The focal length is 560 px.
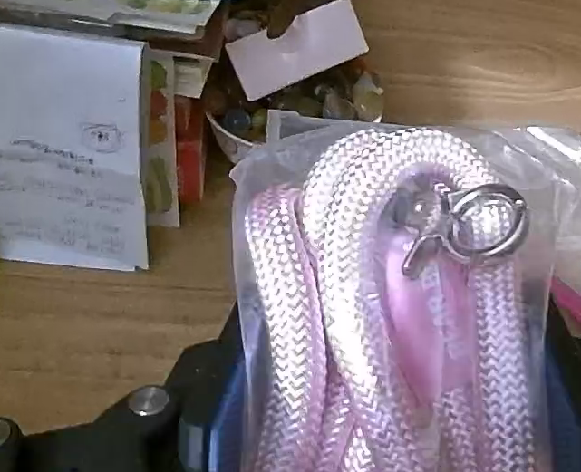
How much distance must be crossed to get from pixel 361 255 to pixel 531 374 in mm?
41

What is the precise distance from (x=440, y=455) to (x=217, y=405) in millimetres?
40

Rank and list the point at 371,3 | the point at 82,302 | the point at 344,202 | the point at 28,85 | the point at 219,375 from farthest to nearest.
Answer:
the point at 371,3 > the point at 82,302 > the point at 28,85 > the point at 344,202 > the point at 219,375

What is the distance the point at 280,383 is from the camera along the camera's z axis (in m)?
0.10

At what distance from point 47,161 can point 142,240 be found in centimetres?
6.3

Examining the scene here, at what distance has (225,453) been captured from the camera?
0.08 meters

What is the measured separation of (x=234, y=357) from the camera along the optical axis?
0.10 metres

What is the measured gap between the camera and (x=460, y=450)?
0.303 feet

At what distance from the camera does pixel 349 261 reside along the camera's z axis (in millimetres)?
110

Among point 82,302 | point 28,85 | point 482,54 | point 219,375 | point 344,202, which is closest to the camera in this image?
point 219,375

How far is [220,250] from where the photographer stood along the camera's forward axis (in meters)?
0.31

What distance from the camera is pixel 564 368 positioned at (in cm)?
8.4

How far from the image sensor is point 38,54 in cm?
19.0

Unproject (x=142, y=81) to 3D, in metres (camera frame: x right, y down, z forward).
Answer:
(-0.059, -0.058, 0.206)

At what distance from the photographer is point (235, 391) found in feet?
0.30

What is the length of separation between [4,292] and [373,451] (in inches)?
9.53

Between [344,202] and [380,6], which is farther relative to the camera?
[380,6]

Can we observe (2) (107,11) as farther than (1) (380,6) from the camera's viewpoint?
No

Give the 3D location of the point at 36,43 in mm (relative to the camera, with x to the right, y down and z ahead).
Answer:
(-99, -68, 187)

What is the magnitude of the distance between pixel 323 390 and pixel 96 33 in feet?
0.52

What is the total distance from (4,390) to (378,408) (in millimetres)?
206

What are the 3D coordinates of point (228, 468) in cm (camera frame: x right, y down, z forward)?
(-1.1, 3.7, 8.2)

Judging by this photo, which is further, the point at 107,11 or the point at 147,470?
the point at 107,11
